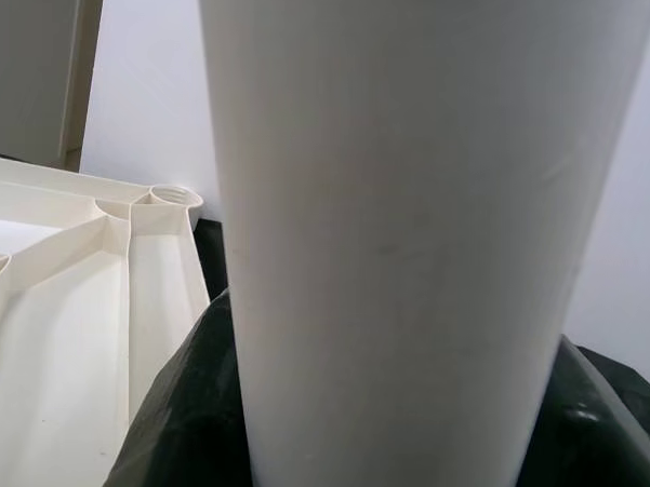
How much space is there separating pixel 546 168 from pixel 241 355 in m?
0.04

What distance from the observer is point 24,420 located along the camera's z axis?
23.0 centimetres

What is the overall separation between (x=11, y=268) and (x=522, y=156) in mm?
372

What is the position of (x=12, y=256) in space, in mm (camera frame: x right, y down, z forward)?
(-233, 10, 323)

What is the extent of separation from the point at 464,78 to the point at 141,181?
482mm

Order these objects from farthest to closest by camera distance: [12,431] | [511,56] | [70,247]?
[70,247] → [12,431] → [511,56]

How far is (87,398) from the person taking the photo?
0.832 ft

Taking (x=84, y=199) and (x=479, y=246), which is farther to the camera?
(x=84, y=199)

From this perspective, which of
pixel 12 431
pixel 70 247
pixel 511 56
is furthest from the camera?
pixel 70 247

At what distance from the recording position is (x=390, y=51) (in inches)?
1.76

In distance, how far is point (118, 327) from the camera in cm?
32.6

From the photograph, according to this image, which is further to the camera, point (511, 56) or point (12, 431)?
point (12, 431)

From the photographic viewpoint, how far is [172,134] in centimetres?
46.5

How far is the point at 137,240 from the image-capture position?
0.47 metres

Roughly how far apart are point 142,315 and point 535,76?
0.35 metres

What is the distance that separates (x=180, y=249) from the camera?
0.48 meters

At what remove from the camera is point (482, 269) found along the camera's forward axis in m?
0.05

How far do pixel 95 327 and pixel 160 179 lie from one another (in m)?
0.20

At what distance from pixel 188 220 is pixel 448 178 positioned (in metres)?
0.46

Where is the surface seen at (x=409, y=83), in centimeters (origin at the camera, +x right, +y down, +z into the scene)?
(0.9, -1.7, 4.5)

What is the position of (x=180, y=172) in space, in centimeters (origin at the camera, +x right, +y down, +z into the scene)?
(-15.7, -7.7, 47.3)

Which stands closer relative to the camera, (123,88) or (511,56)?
(511,56)

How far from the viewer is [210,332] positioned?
0.216 feet
